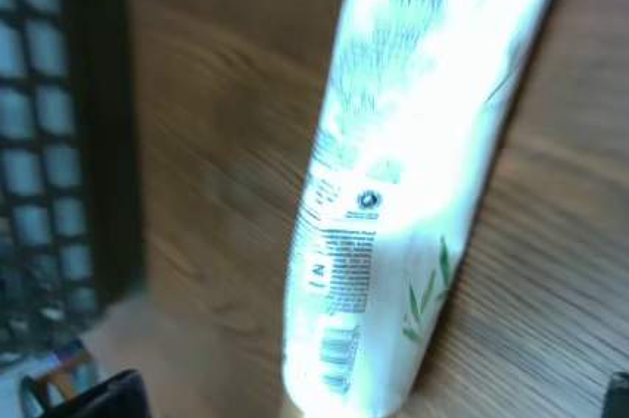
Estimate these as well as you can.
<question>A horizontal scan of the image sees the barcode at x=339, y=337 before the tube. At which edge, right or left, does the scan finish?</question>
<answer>right</answer>
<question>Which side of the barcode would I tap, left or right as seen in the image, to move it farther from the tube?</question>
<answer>right</answer>
